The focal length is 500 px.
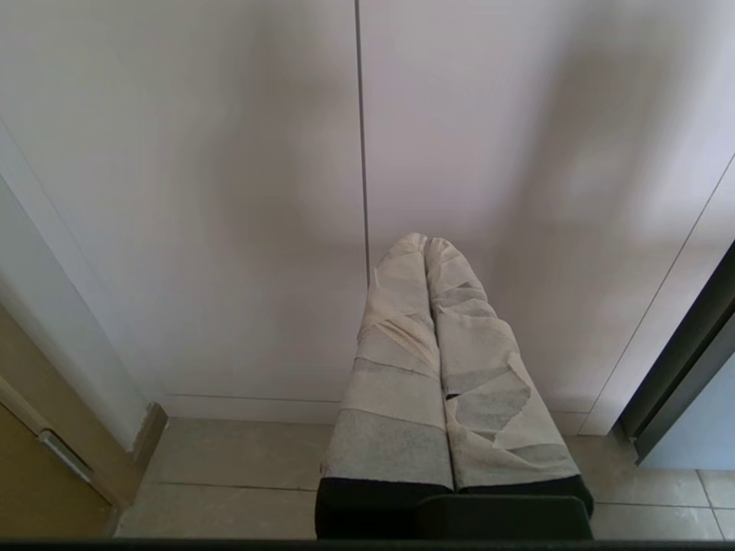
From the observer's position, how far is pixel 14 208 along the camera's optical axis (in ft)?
2.214

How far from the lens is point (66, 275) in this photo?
0.789 metres

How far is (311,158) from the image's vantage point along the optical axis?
63.5 cm

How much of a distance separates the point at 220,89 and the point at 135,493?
2.719 feet

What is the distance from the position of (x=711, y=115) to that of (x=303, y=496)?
932mm

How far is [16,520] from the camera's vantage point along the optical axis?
0.710 m

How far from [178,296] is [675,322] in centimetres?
81.8

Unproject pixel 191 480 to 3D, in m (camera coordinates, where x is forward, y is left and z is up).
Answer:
(1.038, 0.363, -0.419)

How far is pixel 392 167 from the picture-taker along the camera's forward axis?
63.9 centimetres

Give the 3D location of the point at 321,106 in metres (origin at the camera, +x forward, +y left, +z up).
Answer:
(0.584, 0.054, 0.194)

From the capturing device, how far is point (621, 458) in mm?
1065

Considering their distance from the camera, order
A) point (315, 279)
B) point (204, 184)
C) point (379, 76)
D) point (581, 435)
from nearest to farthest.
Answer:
1. point (379, 76)
2. point (204, 184)
3. point (315, 279)
4. point (581, 435)

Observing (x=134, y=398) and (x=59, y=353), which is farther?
(x=134, y=398)

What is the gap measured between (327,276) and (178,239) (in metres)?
0.223

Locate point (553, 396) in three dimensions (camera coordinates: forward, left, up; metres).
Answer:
(1.003, -0.368, -0.242)

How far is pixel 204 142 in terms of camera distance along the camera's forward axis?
622 mm

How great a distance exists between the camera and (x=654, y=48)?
516 mm

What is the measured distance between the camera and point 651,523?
3.218ft

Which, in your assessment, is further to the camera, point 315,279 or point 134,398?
point 134,398

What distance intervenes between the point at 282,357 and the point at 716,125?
2.461 ft

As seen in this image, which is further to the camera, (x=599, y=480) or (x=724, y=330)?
(x=599, y=480)

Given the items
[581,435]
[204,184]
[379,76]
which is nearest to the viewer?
[379,76]

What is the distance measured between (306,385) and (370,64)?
0.660 meters
